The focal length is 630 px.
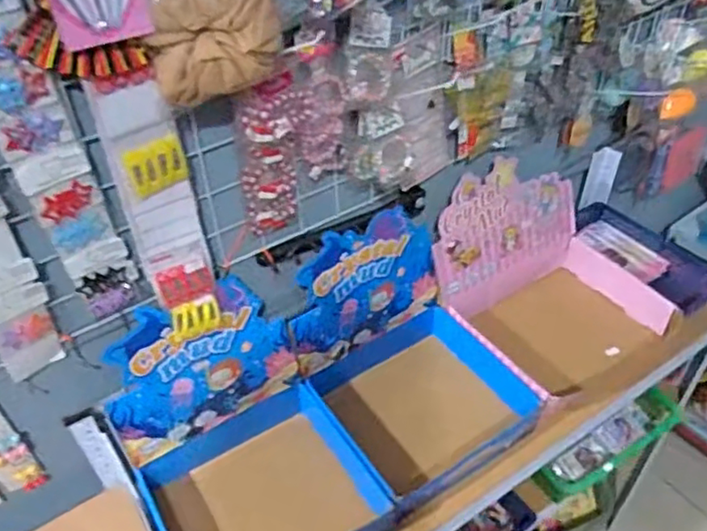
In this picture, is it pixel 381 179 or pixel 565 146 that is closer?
pixel 381 179

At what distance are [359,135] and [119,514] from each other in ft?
1.78

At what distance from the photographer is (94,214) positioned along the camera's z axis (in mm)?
604

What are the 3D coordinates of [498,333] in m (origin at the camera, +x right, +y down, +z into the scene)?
(0.232, 0.109, 1.011)

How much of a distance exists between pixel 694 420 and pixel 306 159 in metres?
1.26

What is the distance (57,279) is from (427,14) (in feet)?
1.61

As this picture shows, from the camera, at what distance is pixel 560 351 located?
96.9 cm

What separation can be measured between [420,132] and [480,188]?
168 mm

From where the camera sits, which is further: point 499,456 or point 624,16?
point 624,16

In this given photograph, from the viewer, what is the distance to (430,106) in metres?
0.79

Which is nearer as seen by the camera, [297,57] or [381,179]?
[297,57]

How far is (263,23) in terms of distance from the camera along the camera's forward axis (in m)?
0.54

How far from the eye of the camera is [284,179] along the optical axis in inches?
28.44

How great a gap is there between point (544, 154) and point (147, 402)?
700 mm

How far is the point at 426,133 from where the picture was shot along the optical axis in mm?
802

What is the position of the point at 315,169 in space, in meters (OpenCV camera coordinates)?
(-0.045, -0.114, 0.741)

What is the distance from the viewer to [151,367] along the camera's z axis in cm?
71.8

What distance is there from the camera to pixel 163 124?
1.942ft

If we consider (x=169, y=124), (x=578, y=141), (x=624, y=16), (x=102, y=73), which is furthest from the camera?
(x=578, y=141)

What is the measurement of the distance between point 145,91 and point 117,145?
56mm

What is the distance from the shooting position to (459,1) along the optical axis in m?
0.75

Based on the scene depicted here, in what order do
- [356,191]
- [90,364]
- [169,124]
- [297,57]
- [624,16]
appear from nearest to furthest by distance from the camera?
1. [169,124]
2. [297,57]
3. [90,364]
4. [356,191]
5. [624,16]

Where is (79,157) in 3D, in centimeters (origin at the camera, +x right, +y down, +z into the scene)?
(-25.4, -10.0, 57.1)
